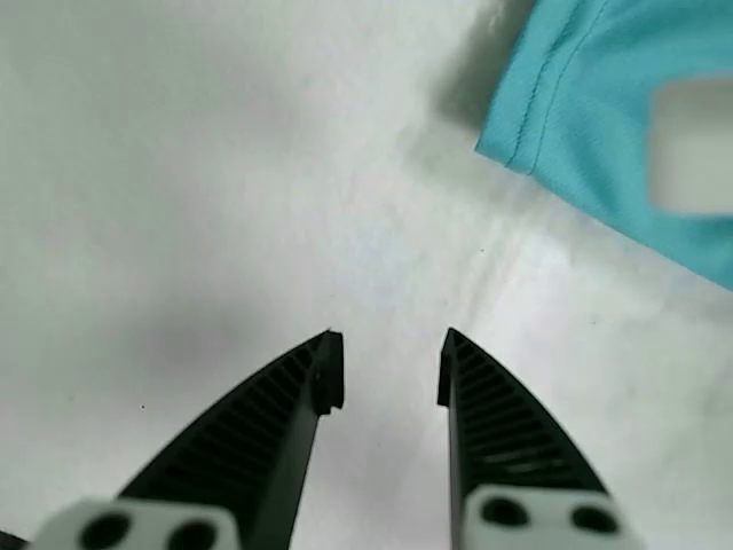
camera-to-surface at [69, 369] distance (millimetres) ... 223
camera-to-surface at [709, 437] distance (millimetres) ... 207
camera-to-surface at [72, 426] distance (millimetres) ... 230
